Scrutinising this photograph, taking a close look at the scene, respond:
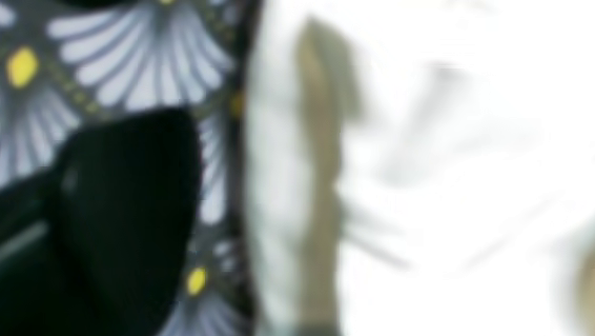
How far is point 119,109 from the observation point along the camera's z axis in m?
0.112

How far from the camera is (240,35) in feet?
0.383

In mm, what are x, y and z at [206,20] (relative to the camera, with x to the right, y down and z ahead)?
(-16, -27, 114)

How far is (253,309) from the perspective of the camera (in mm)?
132

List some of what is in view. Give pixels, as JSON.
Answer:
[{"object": "T-shirt", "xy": [540, 38]}]

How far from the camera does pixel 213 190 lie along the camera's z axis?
12.3 centimetres

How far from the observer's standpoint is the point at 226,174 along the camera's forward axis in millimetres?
123

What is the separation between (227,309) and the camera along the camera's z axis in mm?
131

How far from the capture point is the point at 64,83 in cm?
10.9

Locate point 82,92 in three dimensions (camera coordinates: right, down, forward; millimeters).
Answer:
(-36, -13, 110)

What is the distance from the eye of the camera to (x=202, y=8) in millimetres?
113
